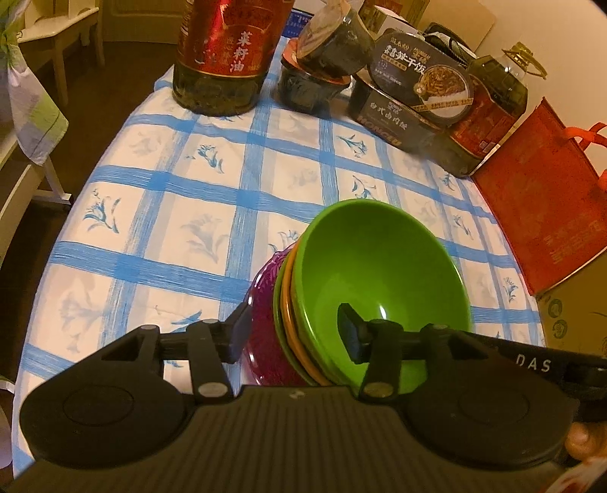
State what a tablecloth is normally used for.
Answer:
It is used to cover and protect a table.
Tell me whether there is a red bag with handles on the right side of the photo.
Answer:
Yes, there is a red bag with handles on the right side.
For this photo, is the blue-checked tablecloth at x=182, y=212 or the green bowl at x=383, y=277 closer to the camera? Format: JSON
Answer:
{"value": "green bowl"}
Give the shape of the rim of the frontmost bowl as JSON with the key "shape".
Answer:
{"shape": "round"}
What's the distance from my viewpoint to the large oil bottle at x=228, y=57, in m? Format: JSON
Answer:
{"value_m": 0.328}
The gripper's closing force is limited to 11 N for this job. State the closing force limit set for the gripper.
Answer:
The closing force limit is 11 N.
